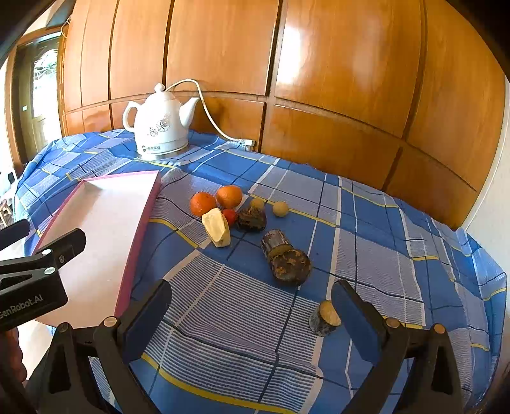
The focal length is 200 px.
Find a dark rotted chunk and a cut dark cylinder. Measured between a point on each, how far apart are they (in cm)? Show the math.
Dark rotted chunk: pixel (252, 219), depth ~ 28.2 cm
Cut dark cylinder: pixel (324, 319), depth ~ 16.5 cm
Offset in the image plane ~ 12.2 cm
Depth offset = 28.2 - 16.5 = 11.7 cm
Total distance = sqrt(offset in the image plane**2 + depth offset**2) = sqrt(12.2**2 + 11.7**2) = 16.9 cm
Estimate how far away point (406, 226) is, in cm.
33.4
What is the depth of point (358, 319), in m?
0.072
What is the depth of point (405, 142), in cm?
36.8
